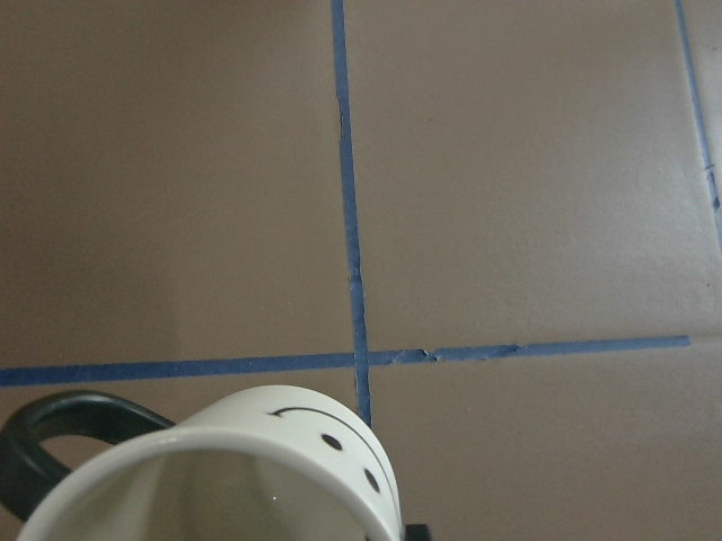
Q: Can you tell me whether the point at [53, 158] or the point at [669, 162] is closer to the camera?
A: point at [53, 158]
Q: I'd like to know which is nearer the camera: the point at [311, 338] or the point at [548, 273].
A: point at [311, 338]
